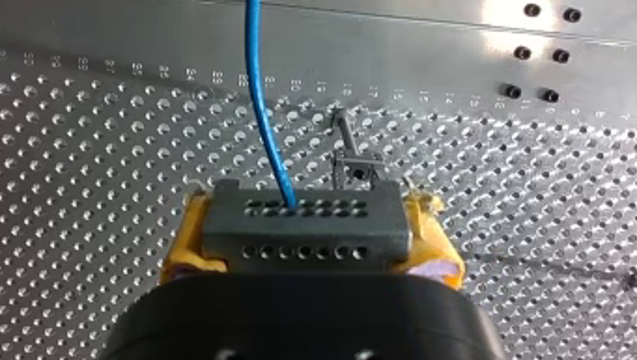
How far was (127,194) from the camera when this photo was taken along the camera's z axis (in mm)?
456

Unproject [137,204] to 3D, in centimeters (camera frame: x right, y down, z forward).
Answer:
(-15.0, 2.0, 46.0)

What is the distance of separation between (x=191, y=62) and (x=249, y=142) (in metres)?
0.08

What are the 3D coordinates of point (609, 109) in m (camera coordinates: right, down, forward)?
(0.228, -0.056, 0.446)

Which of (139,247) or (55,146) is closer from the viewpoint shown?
(55,146)

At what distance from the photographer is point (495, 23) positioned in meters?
0.42

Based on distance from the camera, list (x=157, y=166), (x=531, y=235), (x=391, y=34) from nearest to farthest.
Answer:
(x=391, y=34) → (x=157, y=166) → (x=531, y=235)

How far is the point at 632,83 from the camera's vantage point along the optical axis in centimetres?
43.9

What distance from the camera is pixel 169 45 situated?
41.4 centimetres

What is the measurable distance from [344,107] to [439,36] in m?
0.09

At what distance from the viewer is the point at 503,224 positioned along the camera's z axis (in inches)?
18.91

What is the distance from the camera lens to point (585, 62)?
0.43 metres

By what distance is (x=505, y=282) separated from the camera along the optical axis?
1.646ft

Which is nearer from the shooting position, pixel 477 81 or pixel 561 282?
pixel 477 81

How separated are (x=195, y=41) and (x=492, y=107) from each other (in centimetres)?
23.4

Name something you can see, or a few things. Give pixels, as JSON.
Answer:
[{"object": "connector", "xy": [301, 221]}]

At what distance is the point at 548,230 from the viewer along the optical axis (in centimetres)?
48.4

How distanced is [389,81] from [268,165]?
117 mm
